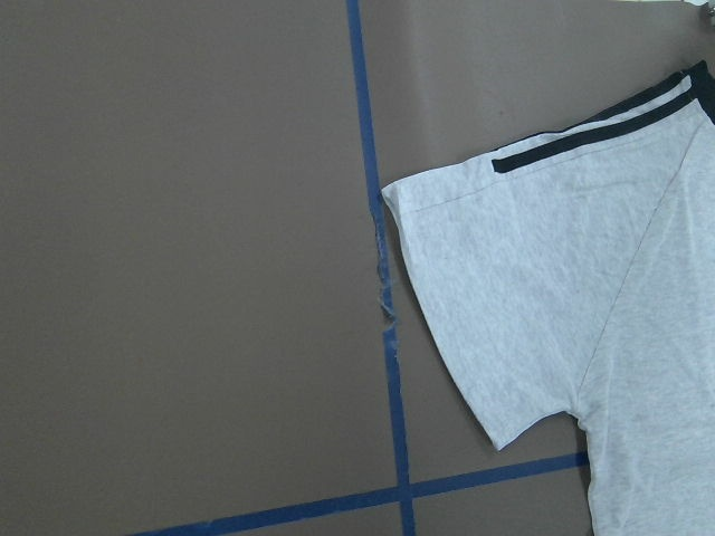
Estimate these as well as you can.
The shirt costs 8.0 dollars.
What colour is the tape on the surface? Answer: The tape is blue.
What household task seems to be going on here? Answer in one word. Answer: Folding
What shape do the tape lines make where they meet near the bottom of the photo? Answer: A cross
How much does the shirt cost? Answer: The shirt costs 8.0 dollars.
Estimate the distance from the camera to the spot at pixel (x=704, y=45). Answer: around 510 mm
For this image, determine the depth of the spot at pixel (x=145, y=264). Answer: around 354 mm
